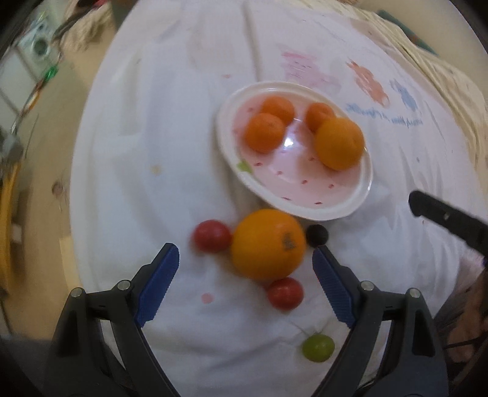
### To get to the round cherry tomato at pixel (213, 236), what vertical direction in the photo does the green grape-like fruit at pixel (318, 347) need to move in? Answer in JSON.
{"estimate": "up"}

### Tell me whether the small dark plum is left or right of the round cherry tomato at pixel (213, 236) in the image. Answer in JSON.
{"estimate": "right"}

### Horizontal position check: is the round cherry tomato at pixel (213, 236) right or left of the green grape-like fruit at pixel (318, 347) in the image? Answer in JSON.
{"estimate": "left"}

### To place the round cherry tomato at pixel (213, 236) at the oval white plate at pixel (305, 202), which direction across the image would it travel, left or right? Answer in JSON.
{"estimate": "right"}

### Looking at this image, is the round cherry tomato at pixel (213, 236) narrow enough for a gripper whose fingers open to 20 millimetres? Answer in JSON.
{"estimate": false}

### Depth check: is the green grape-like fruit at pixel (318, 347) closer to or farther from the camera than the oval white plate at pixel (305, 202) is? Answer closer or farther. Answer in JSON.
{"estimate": "closer"}

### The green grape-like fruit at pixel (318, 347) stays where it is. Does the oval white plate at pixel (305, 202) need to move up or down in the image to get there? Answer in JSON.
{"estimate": "down"}

